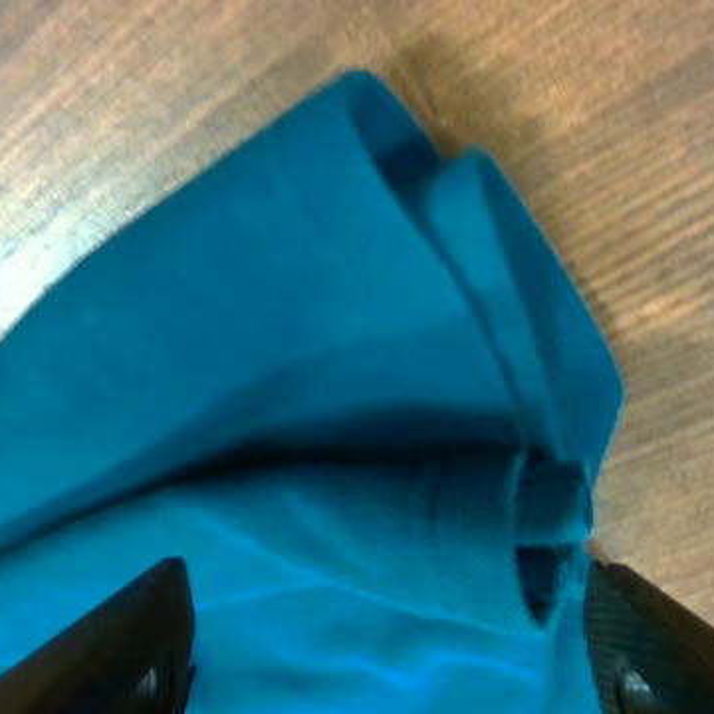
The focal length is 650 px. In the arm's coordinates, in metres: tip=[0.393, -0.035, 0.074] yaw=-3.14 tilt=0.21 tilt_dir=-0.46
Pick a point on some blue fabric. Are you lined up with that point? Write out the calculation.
Blue fabric: at (296, 399)
Going straight down, the gripper lands at: (460, 397)
Gap right in the picture ≈ -0.046 m
Gap up in the picture ≈ -0.006 m
Picture right, in the arm's axes = (cos(yaw), sin(yaw)) = (cos(-3.14), sin(-3.14)) = (-1.000, -0.002)
Picture up, in the arm's axes = (-sin(yaw), cos(yaw)) = (0.002, -1.000)
Move = gap right * picture right + gap up * picture up = -0.046 * (-1.000, -0.002) + (-0.006) * (0.002, -1.000) = (0.046, 0.006) m
New position = tip + move = (0.393, -0.035) + (0.046, 0.006) = (0.439, -0.029) m
Distance to move = sqrt(0.046^2 + 0.006^2) = 0.046 m
Lined up (within 0.02 m)? 0.046 >= 0.02, so no
